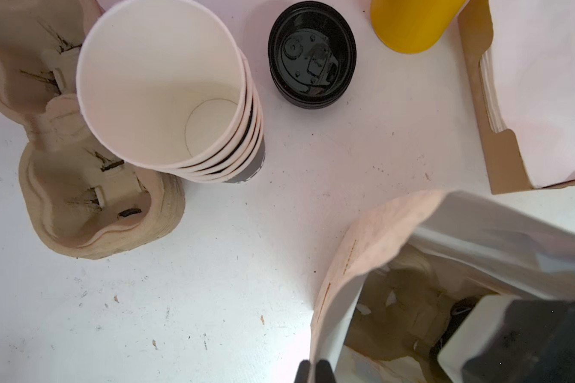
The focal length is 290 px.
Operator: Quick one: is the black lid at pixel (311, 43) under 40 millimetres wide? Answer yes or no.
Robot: no
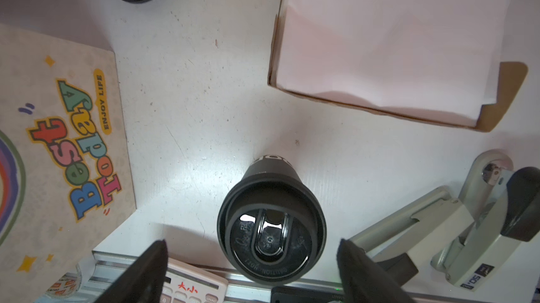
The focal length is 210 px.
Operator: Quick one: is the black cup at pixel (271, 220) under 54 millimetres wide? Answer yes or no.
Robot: no
